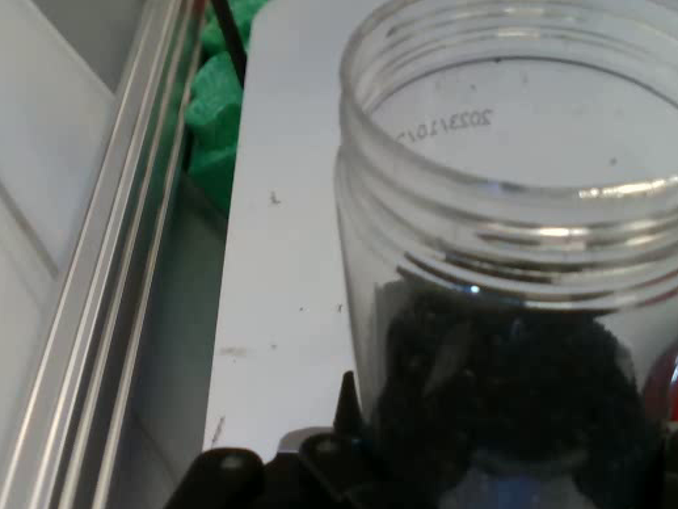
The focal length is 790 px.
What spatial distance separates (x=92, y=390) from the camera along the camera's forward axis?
1.885 feet

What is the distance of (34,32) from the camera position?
2.578 feet

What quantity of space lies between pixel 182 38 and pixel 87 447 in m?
0.535

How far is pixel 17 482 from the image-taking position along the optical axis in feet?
1.741

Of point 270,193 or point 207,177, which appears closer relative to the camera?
point 270,193

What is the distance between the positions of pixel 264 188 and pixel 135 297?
165 mm

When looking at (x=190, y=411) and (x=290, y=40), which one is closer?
(x=290, y=40)

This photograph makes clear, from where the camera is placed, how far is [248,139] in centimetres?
64.1

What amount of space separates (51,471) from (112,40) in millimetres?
554

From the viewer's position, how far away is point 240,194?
597 mm

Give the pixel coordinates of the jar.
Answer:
(540, 285)

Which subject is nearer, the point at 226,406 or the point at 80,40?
the point at 226,406

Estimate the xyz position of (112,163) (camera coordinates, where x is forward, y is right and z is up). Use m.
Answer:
(0.761, -0.217, 0.087)

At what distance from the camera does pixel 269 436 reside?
43.5cm

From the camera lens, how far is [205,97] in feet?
2.754

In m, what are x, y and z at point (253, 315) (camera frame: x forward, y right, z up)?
(0.504, -0.054, -0.039)

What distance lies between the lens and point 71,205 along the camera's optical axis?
0.747m

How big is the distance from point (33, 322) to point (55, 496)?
197mm
